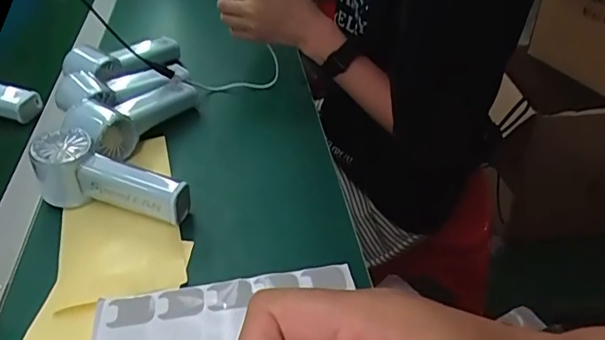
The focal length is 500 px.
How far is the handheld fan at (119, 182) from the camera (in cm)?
46.6
